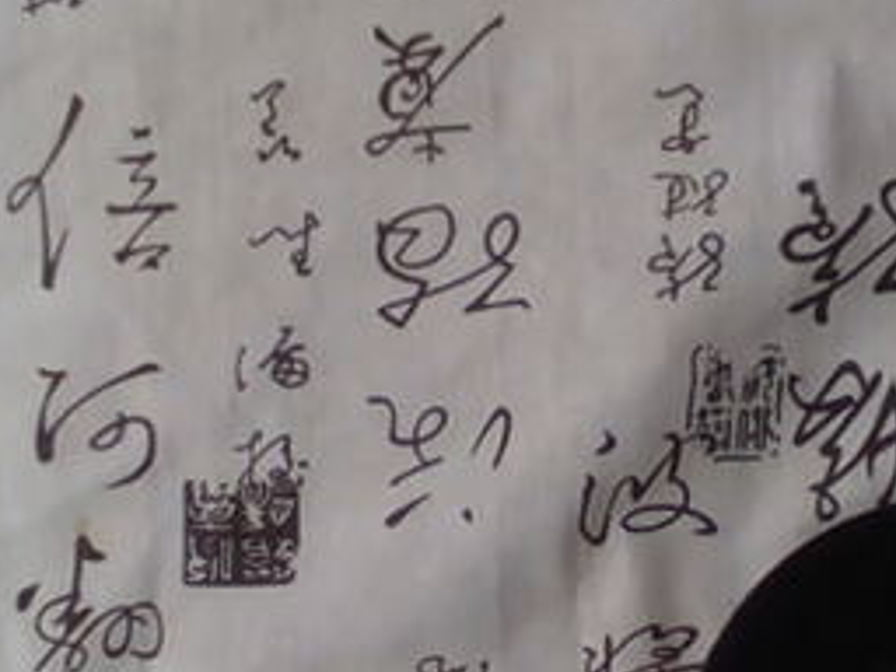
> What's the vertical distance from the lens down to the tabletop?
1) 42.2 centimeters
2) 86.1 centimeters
1)
